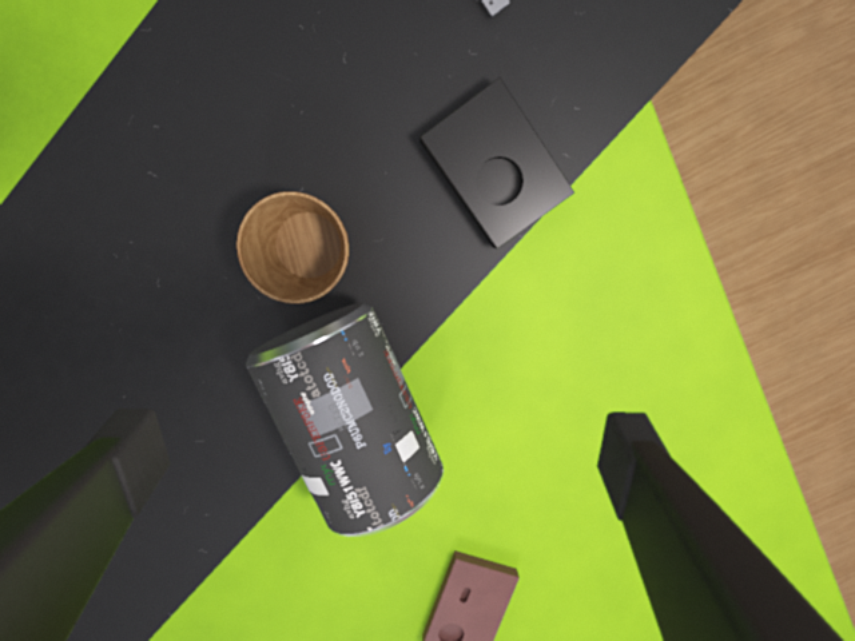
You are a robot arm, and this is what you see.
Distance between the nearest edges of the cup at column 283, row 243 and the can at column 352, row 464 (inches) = 0.5
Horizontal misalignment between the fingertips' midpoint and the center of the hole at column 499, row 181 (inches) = 3.4
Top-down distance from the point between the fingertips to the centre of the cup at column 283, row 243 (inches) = 2.5
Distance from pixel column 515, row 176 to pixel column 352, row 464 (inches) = 7.2
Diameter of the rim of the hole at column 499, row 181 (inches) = 1.1
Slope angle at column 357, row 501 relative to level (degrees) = 9
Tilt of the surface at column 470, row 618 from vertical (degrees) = 90
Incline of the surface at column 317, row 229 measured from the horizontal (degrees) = 0
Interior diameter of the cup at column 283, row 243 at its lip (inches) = 2.1
